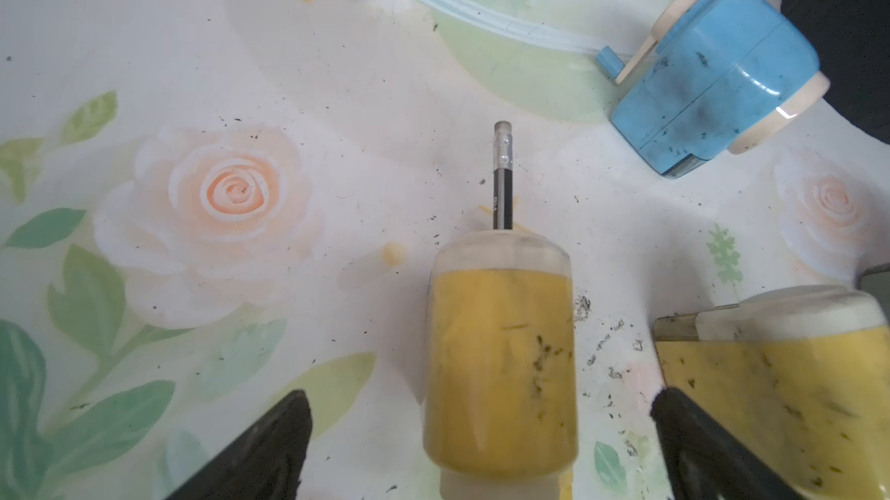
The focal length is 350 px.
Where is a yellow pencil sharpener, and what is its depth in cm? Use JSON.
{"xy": [499, 370], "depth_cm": 9.4}
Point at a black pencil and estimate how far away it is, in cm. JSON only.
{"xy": [503, 179], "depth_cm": 13.6}
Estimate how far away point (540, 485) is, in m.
0.091
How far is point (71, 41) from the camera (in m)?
0.186
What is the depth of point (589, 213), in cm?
21.3
